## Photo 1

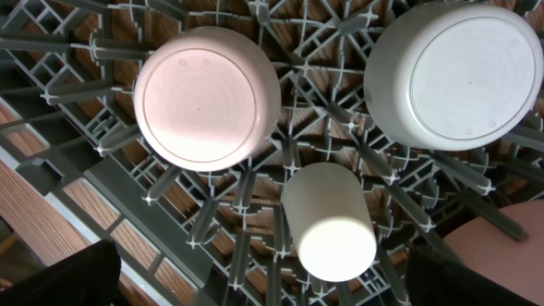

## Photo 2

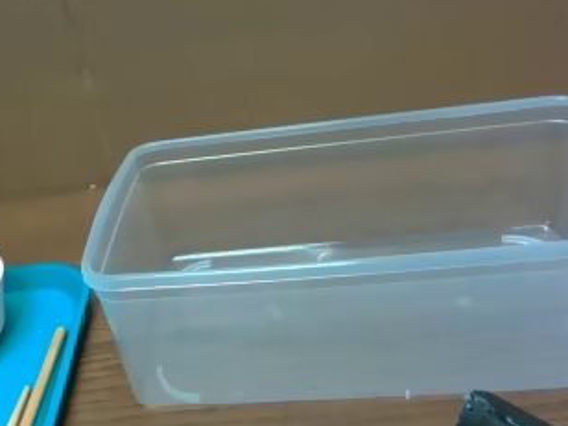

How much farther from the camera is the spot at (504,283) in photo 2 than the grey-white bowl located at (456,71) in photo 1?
9.6 cm
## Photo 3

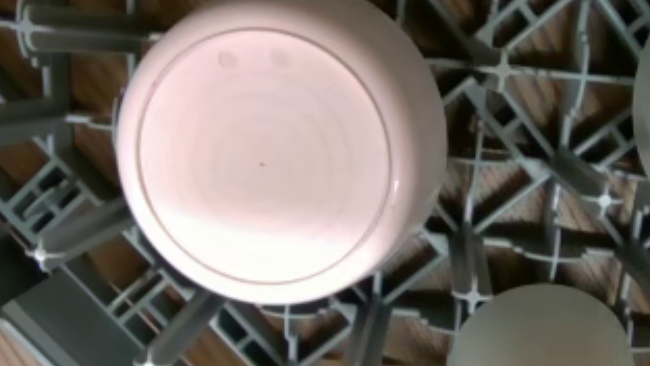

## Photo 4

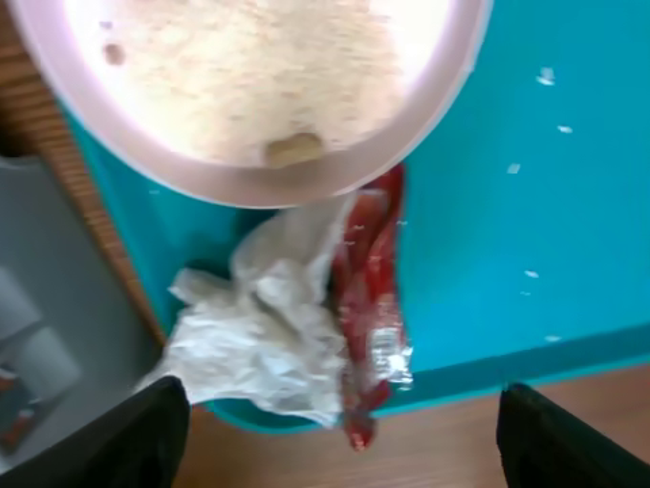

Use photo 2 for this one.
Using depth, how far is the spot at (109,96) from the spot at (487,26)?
35.4 cm
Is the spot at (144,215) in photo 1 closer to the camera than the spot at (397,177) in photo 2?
yes
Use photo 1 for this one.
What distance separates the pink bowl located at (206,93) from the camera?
20.5 cm
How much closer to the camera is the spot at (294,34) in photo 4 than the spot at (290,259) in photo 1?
15.9 cm
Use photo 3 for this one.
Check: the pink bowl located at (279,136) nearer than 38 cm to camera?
yes
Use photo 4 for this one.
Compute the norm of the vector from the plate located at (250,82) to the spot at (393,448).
23.9 cm
